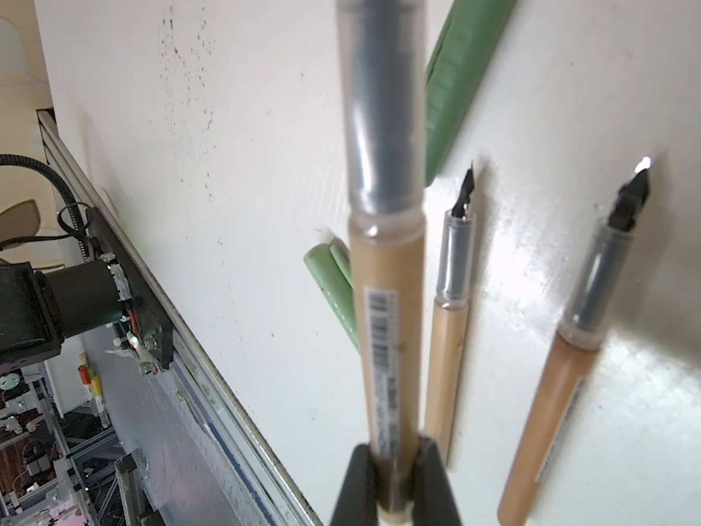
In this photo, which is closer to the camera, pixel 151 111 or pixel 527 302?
pixel 527 302

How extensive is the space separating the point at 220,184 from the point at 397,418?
0.208 meters

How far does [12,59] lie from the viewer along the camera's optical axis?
54.5 cm

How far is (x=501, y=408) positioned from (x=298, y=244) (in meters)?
0.117

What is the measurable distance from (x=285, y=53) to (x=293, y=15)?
15mm

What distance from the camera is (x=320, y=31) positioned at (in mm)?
151

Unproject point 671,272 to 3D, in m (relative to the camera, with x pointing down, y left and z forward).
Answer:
(0.002, -0.077, 0.088)

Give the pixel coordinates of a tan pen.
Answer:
(385, 261)

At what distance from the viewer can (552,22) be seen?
9.1 centimetres

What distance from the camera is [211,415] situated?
384mm

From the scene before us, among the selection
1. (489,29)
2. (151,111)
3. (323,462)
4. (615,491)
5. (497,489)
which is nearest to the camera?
(489,29)

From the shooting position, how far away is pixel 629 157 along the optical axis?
3.42 inches

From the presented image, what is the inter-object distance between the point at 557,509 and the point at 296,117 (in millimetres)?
173

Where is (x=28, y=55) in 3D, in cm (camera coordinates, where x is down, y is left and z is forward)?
(-25.5, 41.3, 55.2)

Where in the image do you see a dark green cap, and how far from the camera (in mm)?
(464,72), 102 mm

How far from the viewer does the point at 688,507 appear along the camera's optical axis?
100mm

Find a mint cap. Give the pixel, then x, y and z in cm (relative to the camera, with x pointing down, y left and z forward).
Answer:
(333, 286), at (0.9, 0.6, 17.5)

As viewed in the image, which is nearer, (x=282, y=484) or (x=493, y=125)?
(x=493, y=125)

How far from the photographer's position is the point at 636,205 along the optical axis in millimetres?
85

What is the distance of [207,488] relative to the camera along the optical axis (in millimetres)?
460
